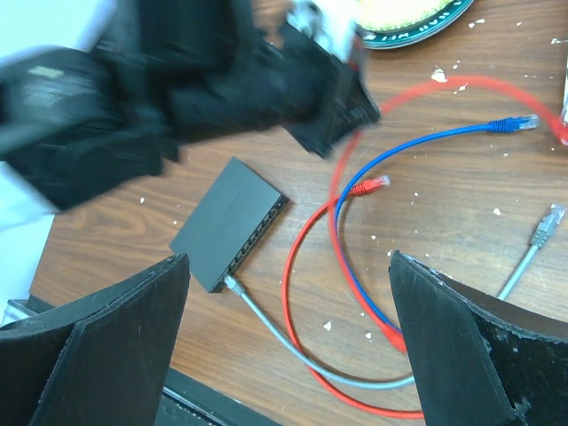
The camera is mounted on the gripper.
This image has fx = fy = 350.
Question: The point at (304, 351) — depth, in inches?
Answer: 16.0

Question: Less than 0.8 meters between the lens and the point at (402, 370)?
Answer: Yes

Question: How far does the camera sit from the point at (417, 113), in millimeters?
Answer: 412

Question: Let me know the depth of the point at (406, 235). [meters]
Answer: 0.387

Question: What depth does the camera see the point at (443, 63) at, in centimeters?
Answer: 41.1

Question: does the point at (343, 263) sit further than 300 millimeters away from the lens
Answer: Yes

